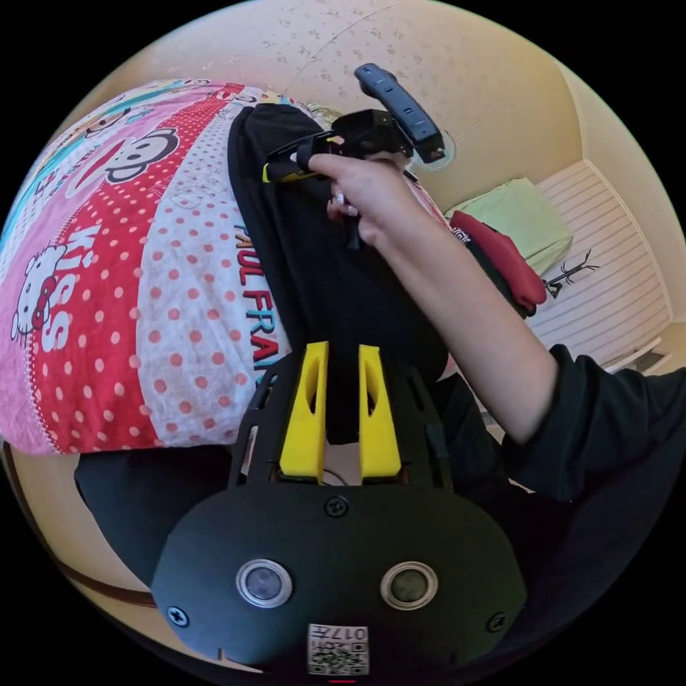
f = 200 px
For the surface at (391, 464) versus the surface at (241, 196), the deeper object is the surface at (241, 196).
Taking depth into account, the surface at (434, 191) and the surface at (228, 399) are 199.2 centimetres apart.
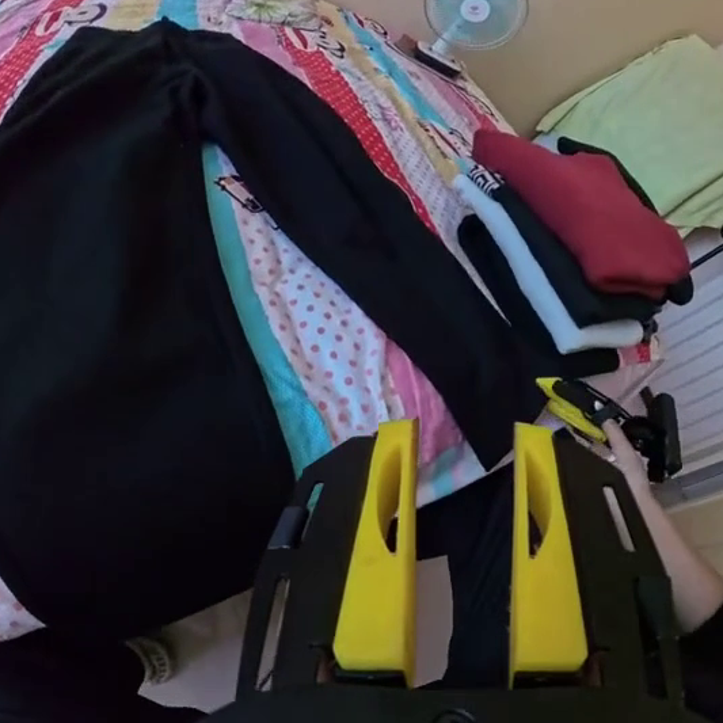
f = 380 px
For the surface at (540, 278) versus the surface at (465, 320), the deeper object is the surface at (540, 278).
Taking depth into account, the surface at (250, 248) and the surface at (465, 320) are 21.8 centimetres apart.
